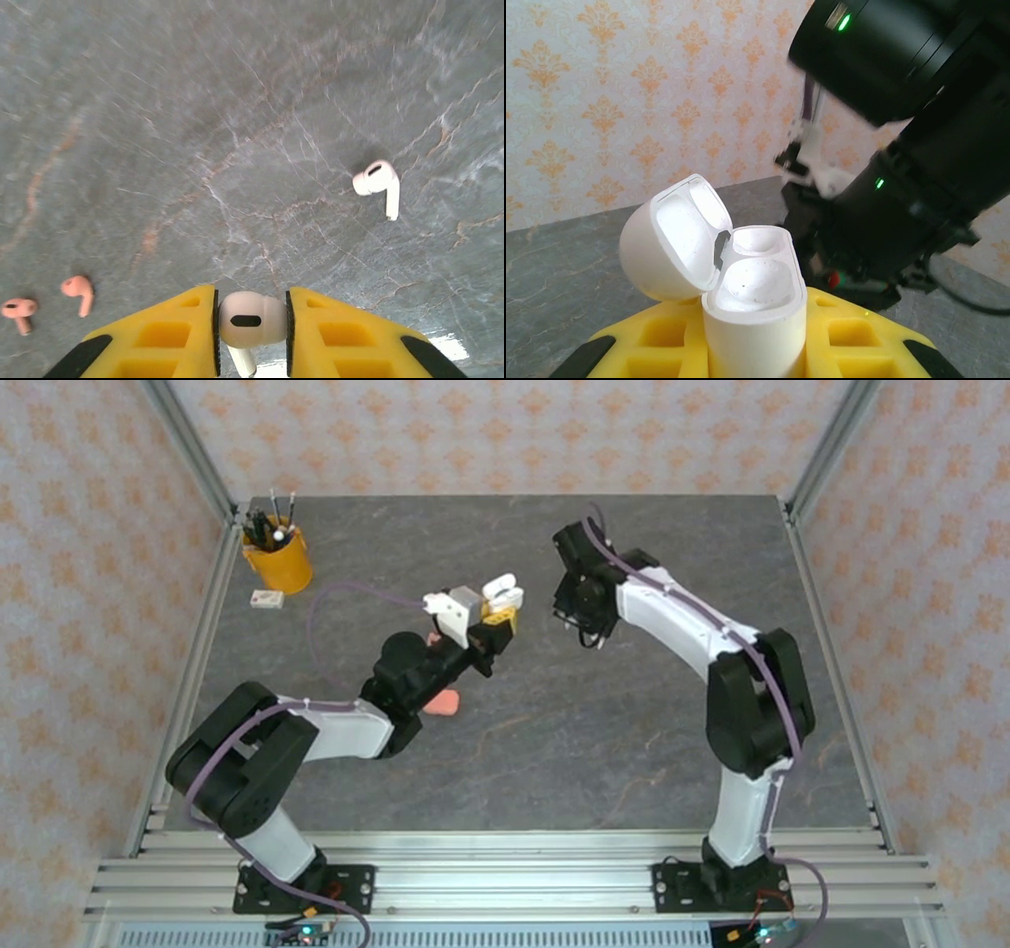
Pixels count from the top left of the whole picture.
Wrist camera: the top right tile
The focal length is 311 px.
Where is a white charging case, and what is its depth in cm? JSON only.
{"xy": [756, 330], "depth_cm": 5.3}
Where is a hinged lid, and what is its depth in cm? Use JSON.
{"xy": [668, 240], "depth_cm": 5.4}
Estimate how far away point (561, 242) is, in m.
0.42
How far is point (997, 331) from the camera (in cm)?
40.3
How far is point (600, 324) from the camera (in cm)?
31.4
